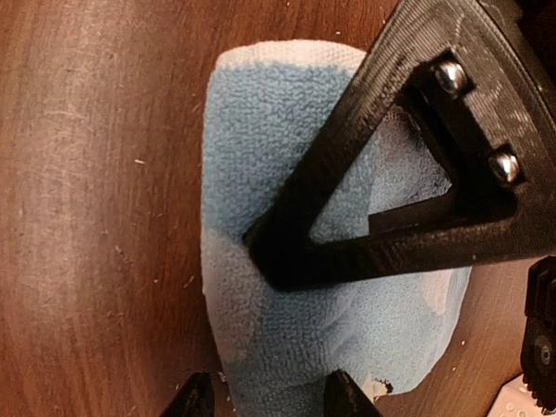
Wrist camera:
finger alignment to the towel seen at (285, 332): 4 millimetres to the right / 26 millimetres up.
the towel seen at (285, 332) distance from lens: 82 millimetres.
